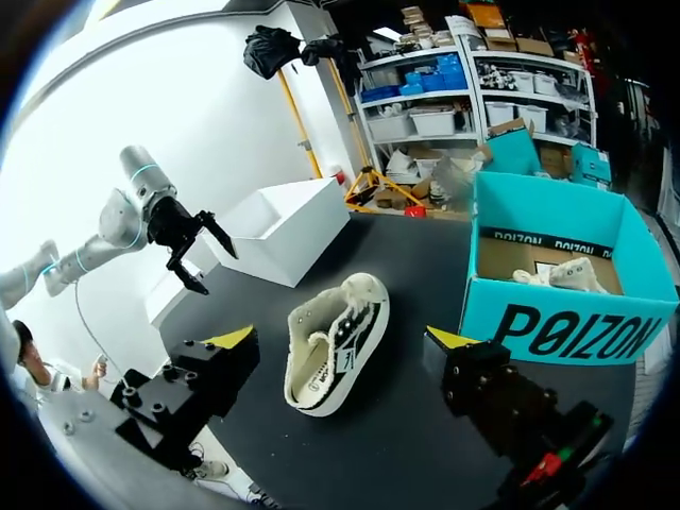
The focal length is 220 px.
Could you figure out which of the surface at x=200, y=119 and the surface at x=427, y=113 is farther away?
surface at x=427, y=113

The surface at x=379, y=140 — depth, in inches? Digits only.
86.2

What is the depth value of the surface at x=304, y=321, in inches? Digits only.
12.2

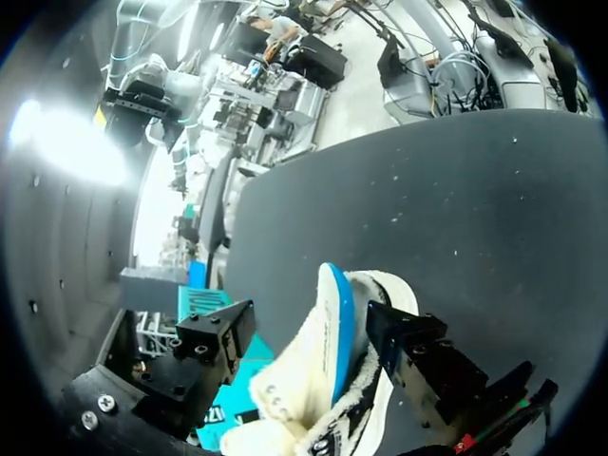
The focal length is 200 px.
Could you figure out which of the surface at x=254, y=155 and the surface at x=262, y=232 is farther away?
surface at x=254, y=155

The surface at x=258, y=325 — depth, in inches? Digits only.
14.2

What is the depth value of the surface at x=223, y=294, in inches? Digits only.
22.1

